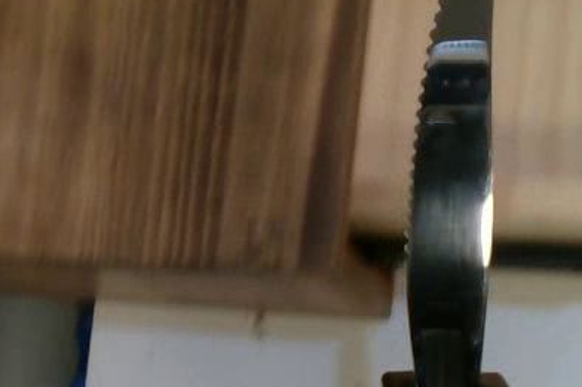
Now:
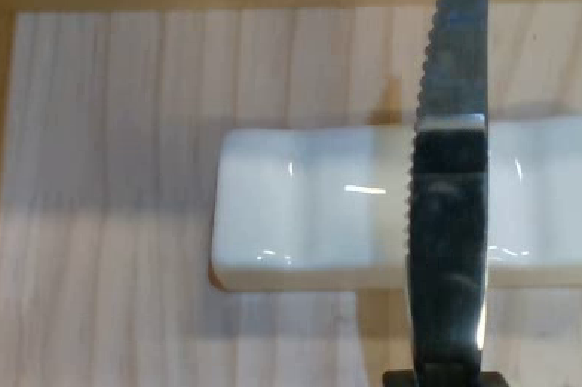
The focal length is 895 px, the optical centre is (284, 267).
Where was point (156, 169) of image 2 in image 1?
out of view
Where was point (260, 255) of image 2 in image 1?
out of view
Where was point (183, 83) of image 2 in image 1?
out of view
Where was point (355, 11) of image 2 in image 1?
out of view
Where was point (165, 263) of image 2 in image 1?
out of view
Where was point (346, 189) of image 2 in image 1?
out of view
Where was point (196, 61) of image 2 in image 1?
out of view
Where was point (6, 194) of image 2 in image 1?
out of view
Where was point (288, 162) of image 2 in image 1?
out of view
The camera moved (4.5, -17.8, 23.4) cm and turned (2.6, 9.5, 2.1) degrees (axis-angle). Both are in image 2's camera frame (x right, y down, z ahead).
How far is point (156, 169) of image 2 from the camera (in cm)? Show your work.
Same point in image 1: out of view, so can't triangulate
Depth by eye ~ 26.6 cm
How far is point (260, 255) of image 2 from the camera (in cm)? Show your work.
Same point in image 1: out of view, so can't triangulate
Depth by eye ~ 23.8 cm
